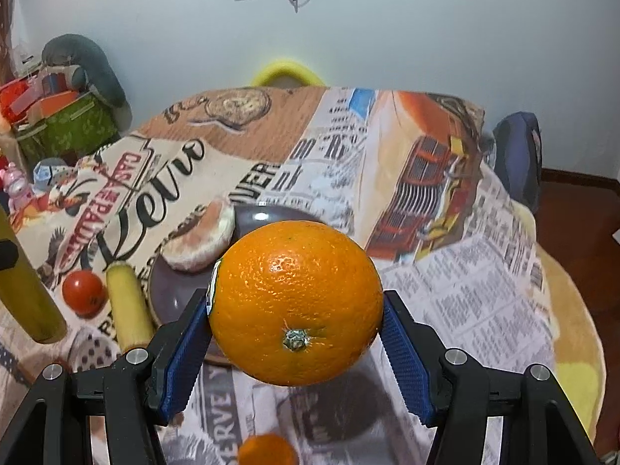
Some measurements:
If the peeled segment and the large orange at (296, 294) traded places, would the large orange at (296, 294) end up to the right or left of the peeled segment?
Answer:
left
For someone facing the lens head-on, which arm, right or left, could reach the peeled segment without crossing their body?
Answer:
right
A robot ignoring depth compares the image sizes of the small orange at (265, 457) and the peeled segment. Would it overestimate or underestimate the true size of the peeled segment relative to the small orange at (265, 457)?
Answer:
underestimate
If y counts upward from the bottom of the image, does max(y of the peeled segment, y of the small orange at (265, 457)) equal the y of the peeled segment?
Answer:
yes
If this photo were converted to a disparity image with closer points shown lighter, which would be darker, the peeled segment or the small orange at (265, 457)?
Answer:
the peeled segment
